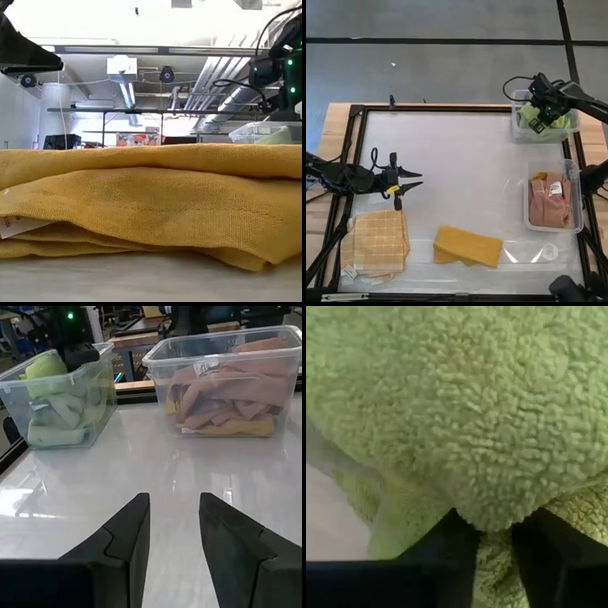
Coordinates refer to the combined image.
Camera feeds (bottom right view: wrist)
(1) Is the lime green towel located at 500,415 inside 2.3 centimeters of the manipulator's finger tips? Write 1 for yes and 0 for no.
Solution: 0
